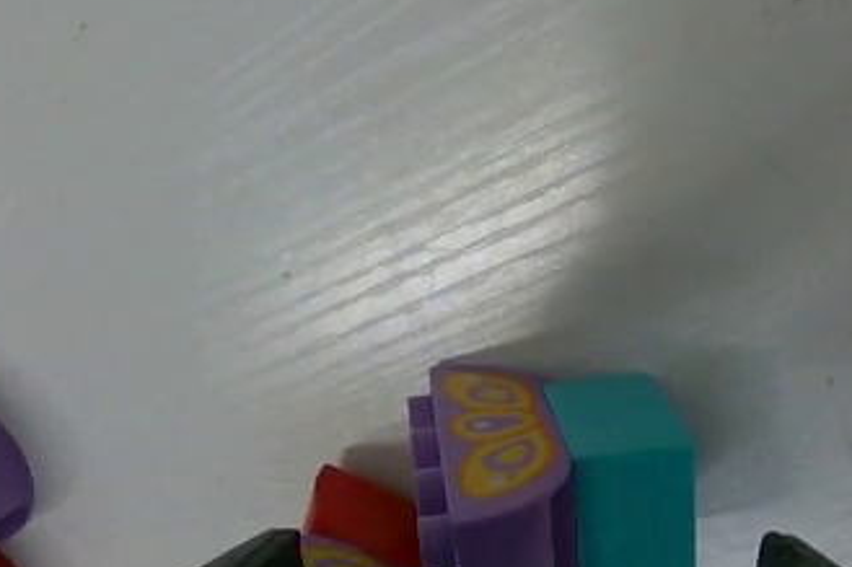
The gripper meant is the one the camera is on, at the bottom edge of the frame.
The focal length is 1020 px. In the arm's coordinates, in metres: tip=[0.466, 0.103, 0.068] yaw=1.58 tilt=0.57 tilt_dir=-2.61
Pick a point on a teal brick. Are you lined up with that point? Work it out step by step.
Teal brick: pixel (627, 436)
Going straight down, the gripper lands at: (526, 557)
Offset right in the picture ≈ 0.010 m
Offset up in the picture ≈ 0.013 m
Picture right, in the arm's axes = (cos(yaw), sin(yaw)) = (cos(1.58), sin(1.58)) = (-0.009, 1.000)
Picture up, in the arm's axes = (-sin(yaw), cos(yaw)) = (-1.000, -0.009)
Move = offset right × picture right + offset up × picture up = 0.010 × (-0.009, 1.000) + 0.013 × (-1.000, -0.009) = (-0.013, 0.010) m
New position = tip + move = (0.466, 0.103) + (-0.013, 0.010) = (0.453, 0.113) m
Length of the move = √((-0.013)² + 0.010²) = 0.016 m
Lined up (within 0.02 m)? 0.016 < 0.02, so yes
